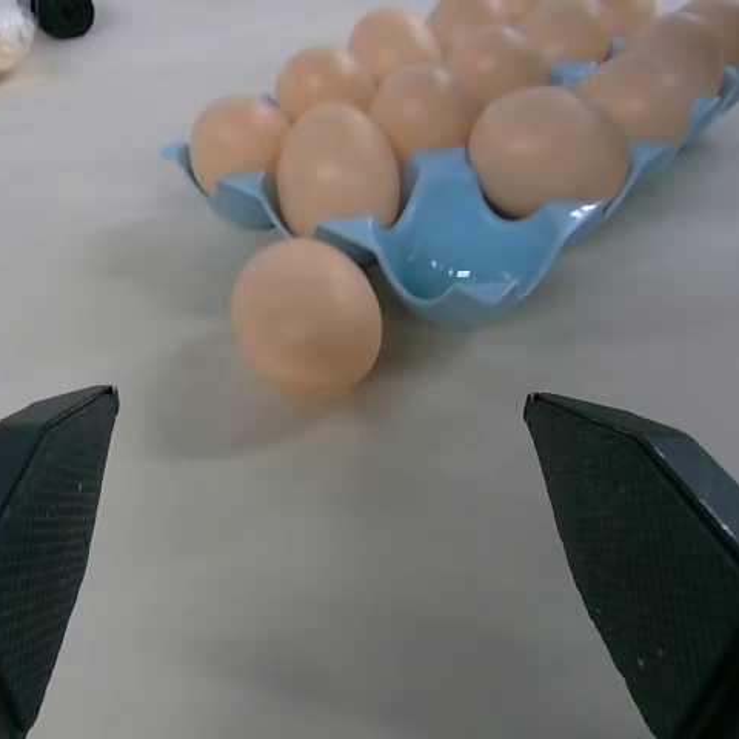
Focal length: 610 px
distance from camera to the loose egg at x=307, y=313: 15.5 centimeters
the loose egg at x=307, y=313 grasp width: 3.9 centimeters
